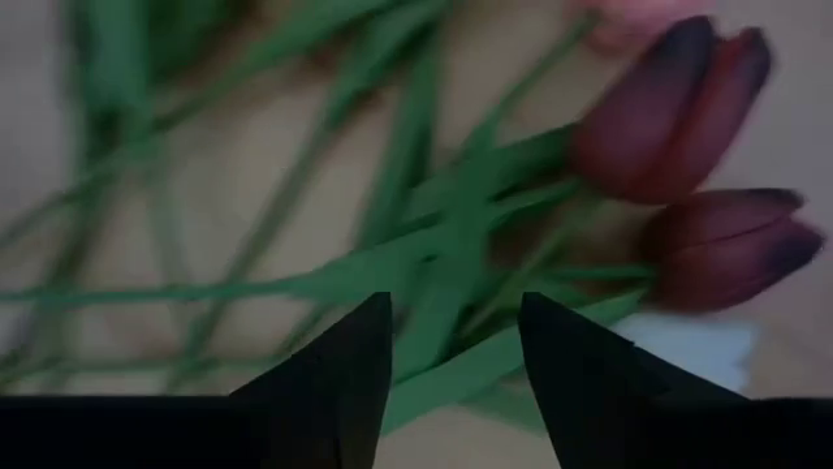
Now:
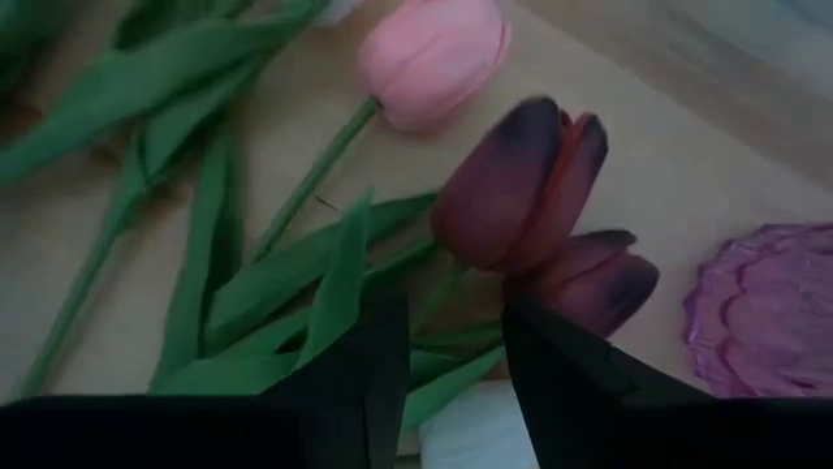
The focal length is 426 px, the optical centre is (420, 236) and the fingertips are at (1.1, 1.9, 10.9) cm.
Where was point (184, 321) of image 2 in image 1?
[381, 212]
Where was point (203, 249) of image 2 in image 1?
[401, 151]
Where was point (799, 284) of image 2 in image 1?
out of view
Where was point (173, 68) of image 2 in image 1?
out of view
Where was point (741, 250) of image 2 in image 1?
out of view
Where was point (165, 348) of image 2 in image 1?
[362, 234]
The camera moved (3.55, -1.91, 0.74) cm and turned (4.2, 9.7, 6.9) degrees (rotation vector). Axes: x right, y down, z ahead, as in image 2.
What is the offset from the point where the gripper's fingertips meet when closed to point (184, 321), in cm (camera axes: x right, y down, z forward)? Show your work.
Same point in image 1: (381, 212)
Lens distortion: small
With the camera's turn undone = (381, 212) rotated by (-4.2, -9.7, -6.9) degrees = (306, 252)
Parallax in x = 306 - 184 = 122 px
Pixels from centre = 306 - 420 = -114 px
Depth = (focal length * move right - pixels from centre * move ahead) / parallax = (426 * 3.55 - (-114) * 0.74) / 122 = (1512.3 - (-84.36)) / 122 = 1596.66 / 122 = 13.1 cm
Right of the camera = (x - centre x) * depth / focal length = (184 - 420) * 13.1 / 426 = -7.3 cm
Down from the camera = (y - centre y) * depth / focal length = (321 - 236) * 13.1 / 426 = 2.6 cm
Offset = (right, down, depth) - fingertips = (-7.3, 2.6, 13.1) - (1.1, 1.9, 10.9) = (-8.4, 0.7, 2.2) cm
If I closed now, would that point be between the fingertips? no
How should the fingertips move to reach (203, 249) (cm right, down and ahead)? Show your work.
Same point in image 1: (401, 151)
Lens distortion: small
With the camera's turn undone = (401, 151) rotated by (-4.2, -9.7, -6.9) degrees = (320, 189)
Parallax in x = 320 - 203 = 117 px
Pixels from centre = 320 - 420 = -100 px
Depth = (focal length * move right - pixels from centre * move ahead) / parallax = (426 * 3.55 - (-100) * 0.74) / 117 = (1512.3 - (-74)) / 117 = 1586.3 / 117 = 13.6 cm
Right of the camera = (x - centre x) * depth / focal length = (203 - 420) * 13.6 / 426 = -6.9 cm
Down from the camera = (y - centre y) * depth / focal length = (249 - 236) * 13.6 / 426 = 0.4 cm
Offset = (right, down, depth) - fingertips = (-6.9, 0.4, 13.6) - (1.1, 1.9, 10.9) = (-8.0, -1.5, 2.7) cm
If I closed now, would that point be between the fingertips? no
